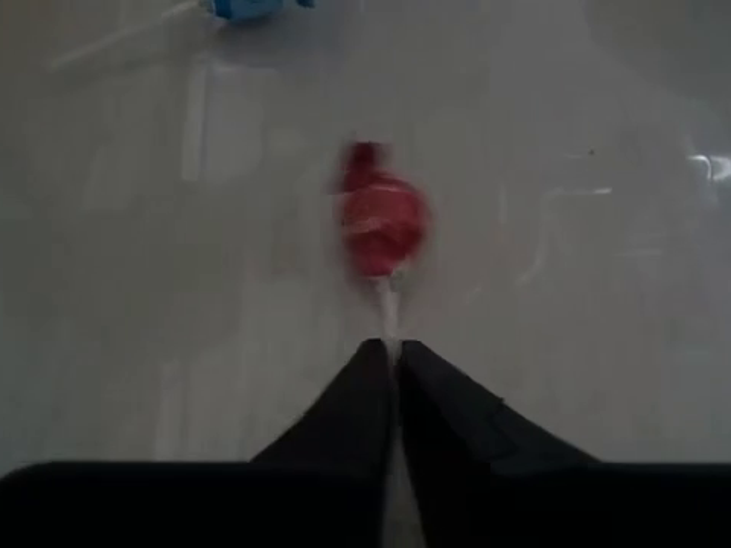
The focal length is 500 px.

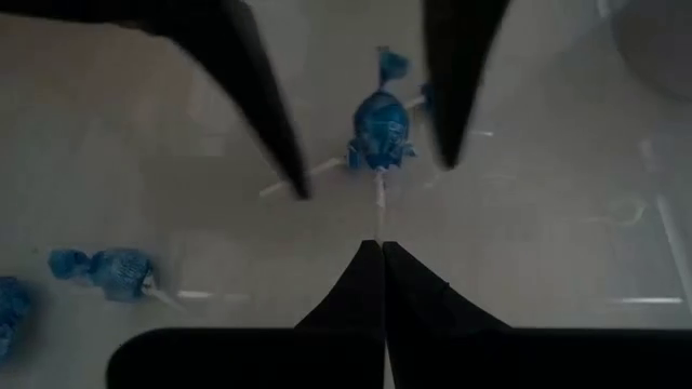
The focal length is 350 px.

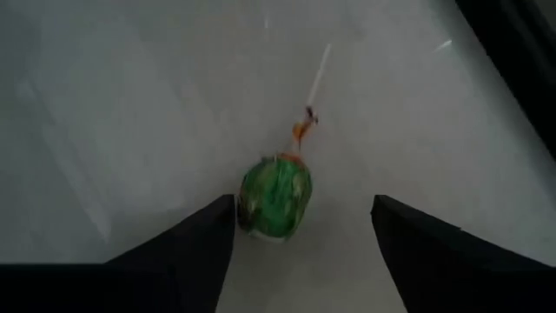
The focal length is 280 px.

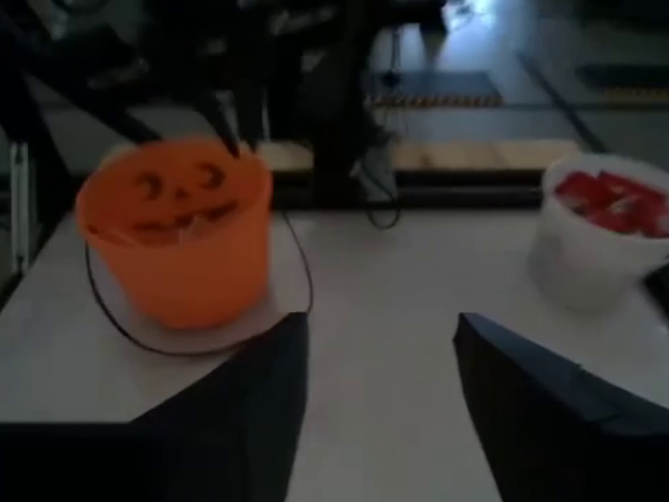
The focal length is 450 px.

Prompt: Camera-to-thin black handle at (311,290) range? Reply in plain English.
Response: The distance from the camera to the thin black handle at (311,290) is 49.5 cm.

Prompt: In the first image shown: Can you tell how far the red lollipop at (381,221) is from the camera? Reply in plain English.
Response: The red lollipop at (381,221) lies at roughly 11.0 cm from the camera.

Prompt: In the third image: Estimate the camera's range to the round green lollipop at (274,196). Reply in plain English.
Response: From the lens, the round green lollipop at (274,196) is about 9.2 cm away.

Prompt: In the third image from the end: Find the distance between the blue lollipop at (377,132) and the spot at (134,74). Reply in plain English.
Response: The direct distance between the blue lollipop at (377,132) and the spot at (134,74) works out to 16.3 cm.

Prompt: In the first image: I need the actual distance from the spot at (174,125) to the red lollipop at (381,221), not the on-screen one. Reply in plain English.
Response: From the spot at (174,125) to the red lollipop at (381,221) it is 6.8 cm.

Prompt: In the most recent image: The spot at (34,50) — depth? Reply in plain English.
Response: Seen from the camera, the spot at (34,50) lies at a depth of 46.0 cm.

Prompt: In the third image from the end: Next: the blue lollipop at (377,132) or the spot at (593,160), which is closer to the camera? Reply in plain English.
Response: Depth-wise, of the blue lollipop at (377,132) and the spot at (593,160), the nearer is the blue lollipop at (377,132).

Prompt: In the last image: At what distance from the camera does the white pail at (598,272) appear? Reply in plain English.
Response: From the lens, the white pail at (598,272) is about 43.4 cm away.

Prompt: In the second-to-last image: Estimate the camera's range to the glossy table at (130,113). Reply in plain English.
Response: The glossy table at (130,113) sits 11.2 cm from the camera.

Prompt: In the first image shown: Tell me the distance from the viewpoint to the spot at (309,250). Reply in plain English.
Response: The spot at (309,250) appears at a camera distance of 12.0 cm.

